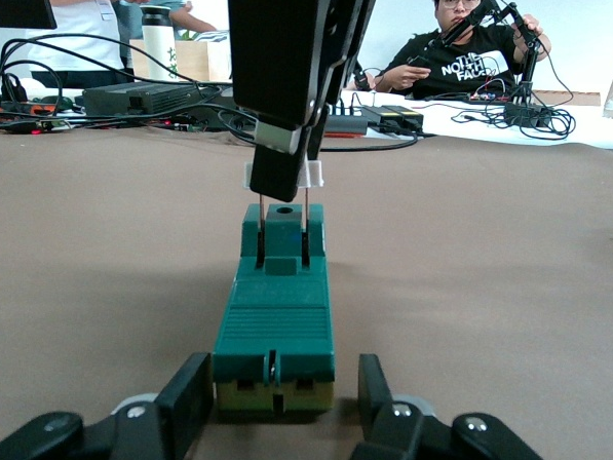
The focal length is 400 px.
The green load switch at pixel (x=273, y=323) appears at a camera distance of 6 in.
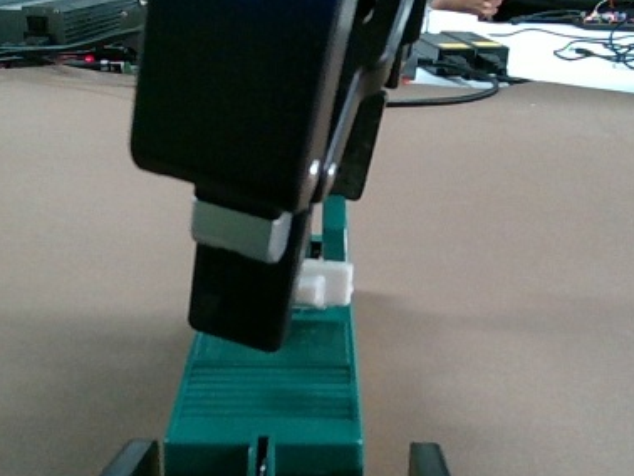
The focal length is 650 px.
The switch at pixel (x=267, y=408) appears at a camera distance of 6 in.
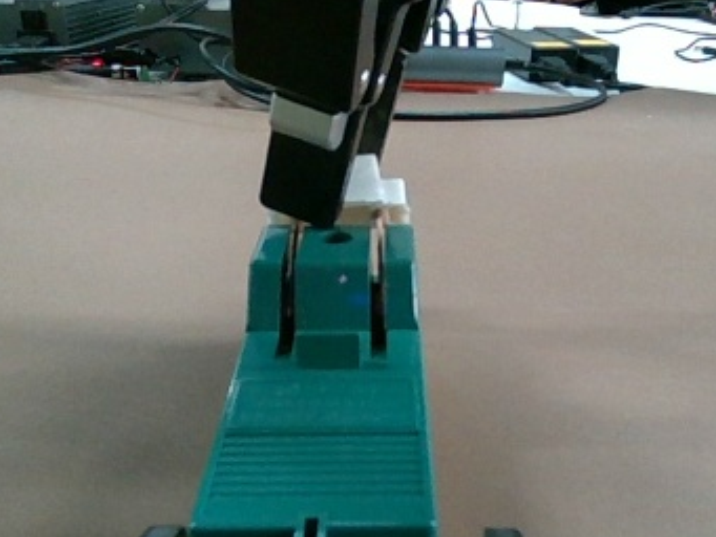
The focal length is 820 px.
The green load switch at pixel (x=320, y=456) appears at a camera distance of 6 in.
